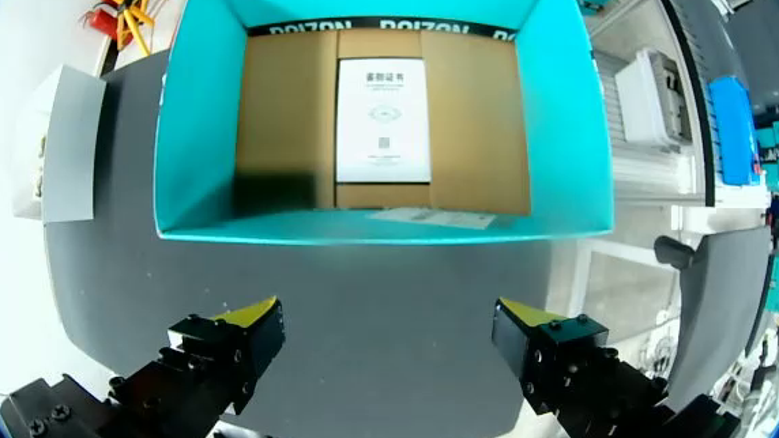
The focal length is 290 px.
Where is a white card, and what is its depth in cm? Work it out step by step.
Location: (383, 120)
Opposite edges: (337, 121), (428, 121)
Size in the image = 428 - 337 = 91 px
Actual size ≈ 11.3 cm
Distance = focal length * actual size / size in the image = 290 * 11.3 / 91 = 36.0 cm
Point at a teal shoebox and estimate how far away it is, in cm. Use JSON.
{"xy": [187, 113], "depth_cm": 22.6}
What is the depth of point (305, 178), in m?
0.343
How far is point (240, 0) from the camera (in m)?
0.251
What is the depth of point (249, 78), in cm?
33.5
